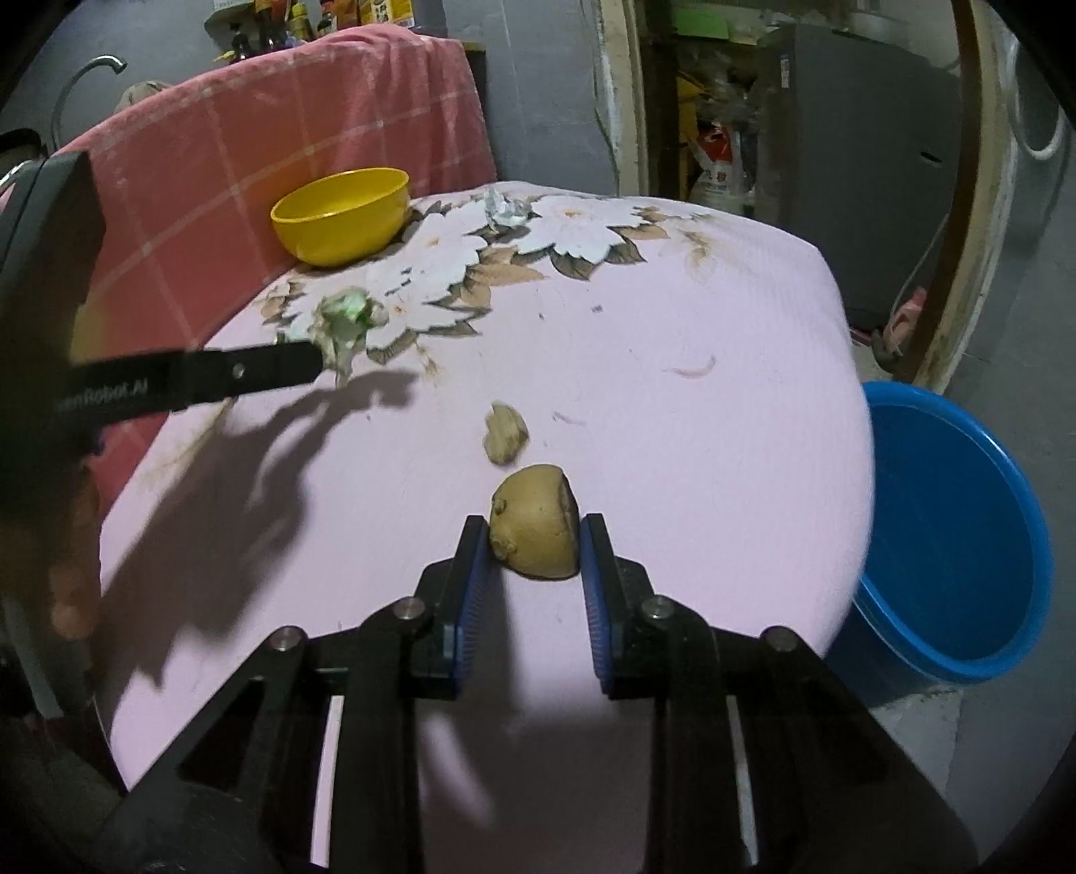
1. I'm about to grab the smaller brown scrap at (505, 433). How wide is it?
(A) 1.1 in
(B) 0.7 in
B
2. To pick up the brown potato chunk at (534, 538), how wide is it across?
(A) 1.9 in
(B) 1.0 in
B
3. How far off is the red checked cloth at (268, 135) from the smaller brown scrap at (505, 433)?
(A) 7.4 in
(B) 15.3 in
(C) 10.6 in
B
4. Please tell me the depth of the red checked cloth at (268, 135) as seen from the camera.
(A) 5.1 in
(B) 10.3 in
(C) 2.5 in
(D) 20.8 in
B
5. From the camera, how far is the brown potato chunk at (534, 538)?
(A) 0.8 in
(B) 4.4 in
(C) 2.5 in
(D) 1.4 in
B
6. Which one's further back, the smaller brown scrap at (505, 433) or the crumpled foil ball at (505, 208)?
(A) the crumpled foil ball
(B) the smaller brown scrap
A
